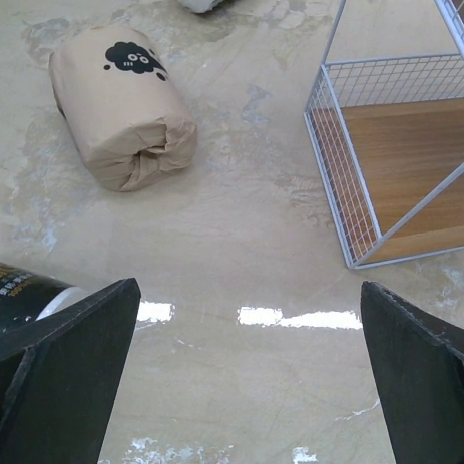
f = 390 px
What does the beige roll measure across (cm)? Answer in JSON.

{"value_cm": 9.9}

Distance between the beige roll seen at (133,128) and the lowest shelf board seen at (409,145) please
Measure in cm. Answer in JSON.

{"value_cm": 30.8}

How far is the lowest shelf board seen at (409,145) from where the picture was taken (cm)? Answer in JSON.

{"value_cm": 45.8}

what depth is the beige roll at
Measure in cm. Answer in JSON.

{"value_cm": 32.2}

